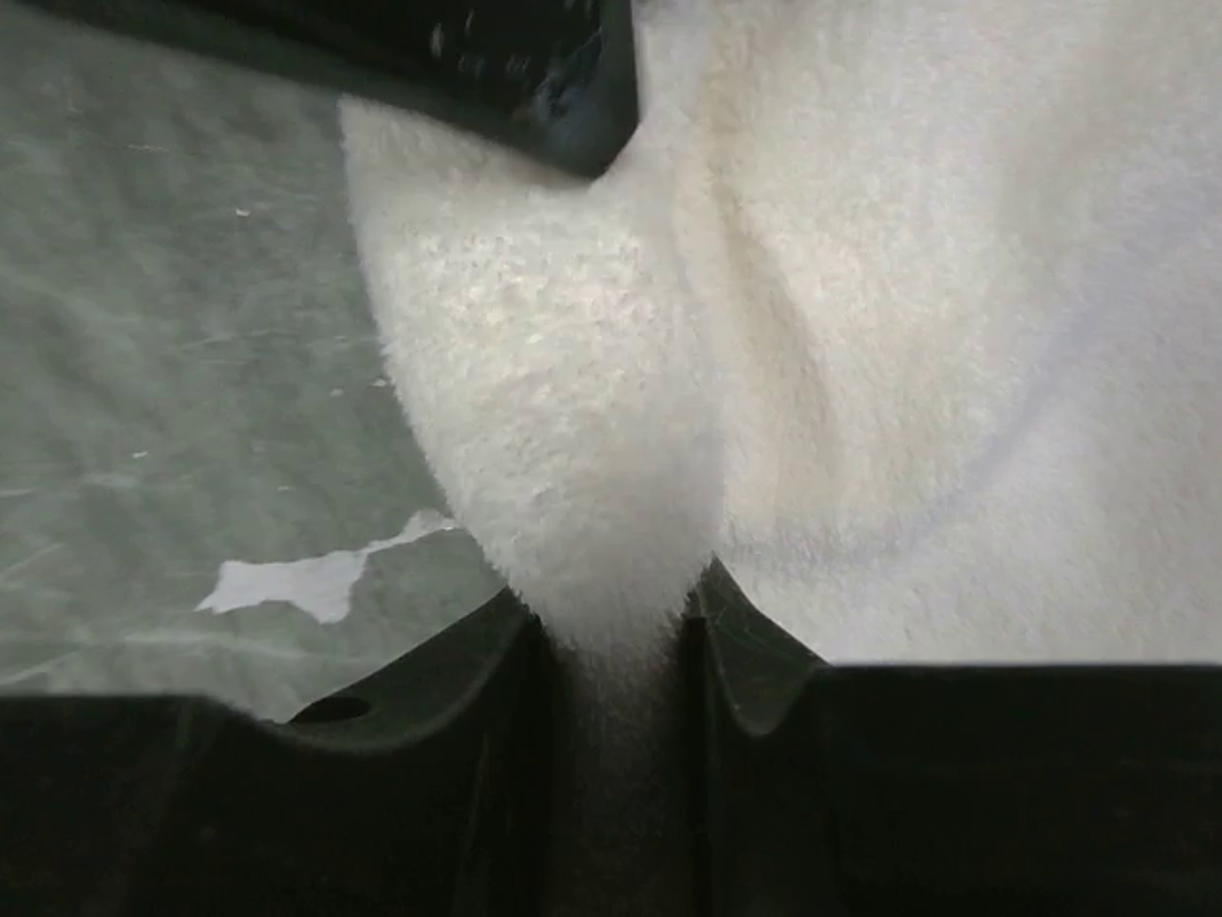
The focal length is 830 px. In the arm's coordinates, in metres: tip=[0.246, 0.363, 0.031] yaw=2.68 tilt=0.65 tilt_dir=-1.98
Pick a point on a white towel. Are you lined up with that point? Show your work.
White towel: pixel (970, 339)
Where the gripper would land if lowered vertically: (630, 558)
Error right in the picture ≈ 0.059 m
Error up in the picture ≈ 0.039 m
Picture right, in the arm's axes = (cos(yaw), sin(yaw)) = (cos(2.68), sin(2.68)) = (-0.895, 0.445)
Picture up, in the arm's axes = (-sin(yaw), cos(yaw)) = (-0.445, -0.895)
Move = error right * picture right + error up * picture up = 0.059 * (-0.895, 0.445) + 0.039 * (-0.445, -0.895) = (-0.070, -0.009) m
Target = tip + move = (0.246, 0.363) + (-0.070, -0.009) = (0.176, 0.354) m
Distance to move = sqrt((-0.070)^2 + (-0.009)^2) = 0.071 m
Lined up (within 0.02 m)? 0.071 >= 0.02, so no
